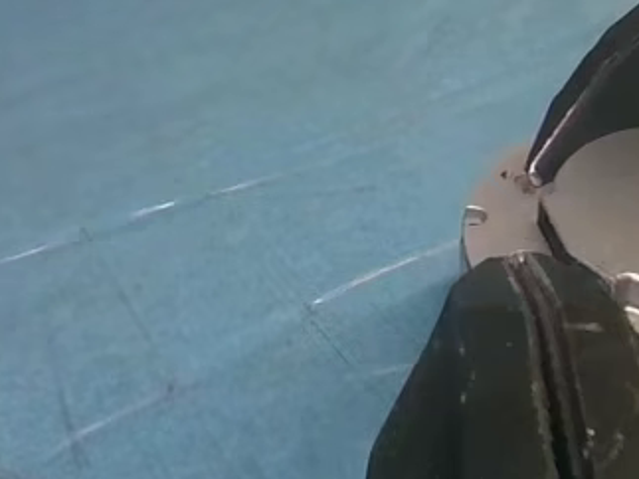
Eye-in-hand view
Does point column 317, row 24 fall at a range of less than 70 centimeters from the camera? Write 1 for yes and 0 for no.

1

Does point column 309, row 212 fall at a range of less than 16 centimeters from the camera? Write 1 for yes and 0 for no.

0

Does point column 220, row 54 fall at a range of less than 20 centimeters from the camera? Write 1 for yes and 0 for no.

0

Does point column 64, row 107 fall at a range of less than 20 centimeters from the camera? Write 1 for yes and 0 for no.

0

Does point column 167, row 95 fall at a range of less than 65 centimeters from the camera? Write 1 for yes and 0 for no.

1

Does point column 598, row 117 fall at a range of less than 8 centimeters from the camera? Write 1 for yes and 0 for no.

0

